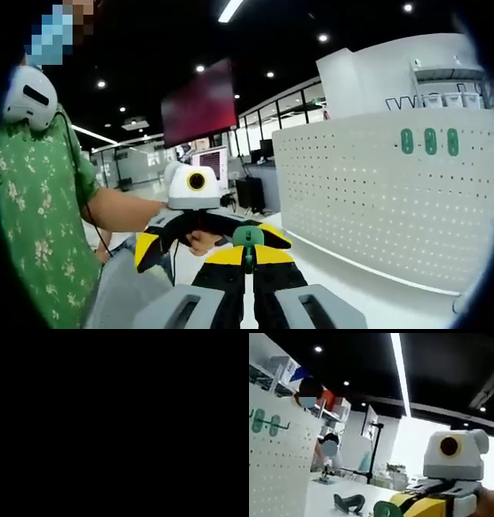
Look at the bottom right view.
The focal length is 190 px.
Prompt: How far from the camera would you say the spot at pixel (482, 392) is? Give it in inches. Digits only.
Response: 134.4

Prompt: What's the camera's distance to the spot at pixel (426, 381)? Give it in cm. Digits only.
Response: 390.8

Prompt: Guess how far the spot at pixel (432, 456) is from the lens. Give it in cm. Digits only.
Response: 22.7

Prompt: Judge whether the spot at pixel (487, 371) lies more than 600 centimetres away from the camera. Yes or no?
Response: No

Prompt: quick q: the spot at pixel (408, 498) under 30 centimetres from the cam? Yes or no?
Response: Yes

